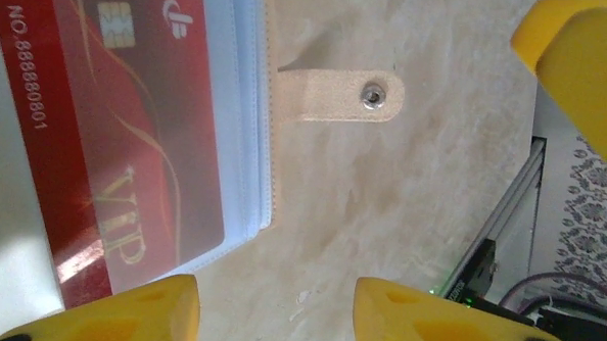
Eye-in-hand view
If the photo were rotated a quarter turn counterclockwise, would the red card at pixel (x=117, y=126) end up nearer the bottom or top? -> Bottom
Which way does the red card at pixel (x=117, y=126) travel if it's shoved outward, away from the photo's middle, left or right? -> Left
